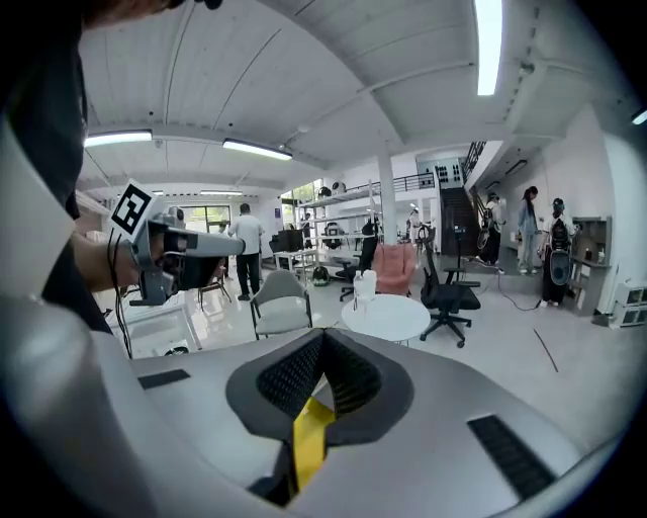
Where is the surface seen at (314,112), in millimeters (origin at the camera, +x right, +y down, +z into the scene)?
(-138, -2037, 1733)

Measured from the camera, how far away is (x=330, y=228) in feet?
11.249

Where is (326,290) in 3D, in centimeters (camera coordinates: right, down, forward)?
(2.9, 69.5, 292.4)

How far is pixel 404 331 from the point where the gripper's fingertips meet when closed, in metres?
0.727

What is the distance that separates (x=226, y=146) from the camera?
172.4 cm

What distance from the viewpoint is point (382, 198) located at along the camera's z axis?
111.20 inches

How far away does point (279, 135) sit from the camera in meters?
2.213

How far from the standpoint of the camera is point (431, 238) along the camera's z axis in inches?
51.45

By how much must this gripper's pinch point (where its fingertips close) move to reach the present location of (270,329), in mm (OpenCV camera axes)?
(-410, 520, 974)

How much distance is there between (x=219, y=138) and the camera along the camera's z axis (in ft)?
5.756

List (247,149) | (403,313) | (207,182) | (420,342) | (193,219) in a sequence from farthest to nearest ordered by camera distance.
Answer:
(193,219)
(207,182)
(247,149)
(420,342)
(403,313)

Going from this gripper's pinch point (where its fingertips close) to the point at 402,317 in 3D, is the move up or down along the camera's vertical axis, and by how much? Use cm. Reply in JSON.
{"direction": "down", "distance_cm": 28.8}

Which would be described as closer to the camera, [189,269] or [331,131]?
[189,269]

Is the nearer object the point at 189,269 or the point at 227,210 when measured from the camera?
the point at 189,269

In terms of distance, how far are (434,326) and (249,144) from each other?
3320 mm

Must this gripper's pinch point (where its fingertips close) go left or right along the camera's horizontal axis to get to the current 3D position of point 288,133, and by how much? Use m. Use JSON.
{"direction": "left", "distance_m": 0.607}

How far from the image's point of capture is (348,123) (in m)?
2.029

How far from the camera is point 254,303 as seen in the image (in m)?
1.251

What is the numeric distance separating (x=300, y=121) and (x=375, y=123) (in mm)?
1205

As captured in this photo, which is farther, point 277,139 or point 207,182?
point 207,182

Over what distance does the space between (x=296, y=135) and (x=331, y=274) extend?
2831 mm

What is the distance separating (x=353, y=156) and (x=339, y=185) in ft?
2.666

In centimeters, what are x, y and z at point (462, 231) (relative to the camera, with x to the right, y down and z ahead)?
(196.8, -34.0, 174.5)

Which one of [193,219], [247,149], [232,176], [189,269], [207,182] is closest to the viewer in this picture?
[189,269]

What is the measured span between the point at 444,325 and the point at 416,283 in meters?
1.399

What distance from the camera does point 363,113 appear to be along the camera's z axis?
1760mm

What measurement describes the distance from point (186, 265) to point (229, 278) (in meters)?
4.872
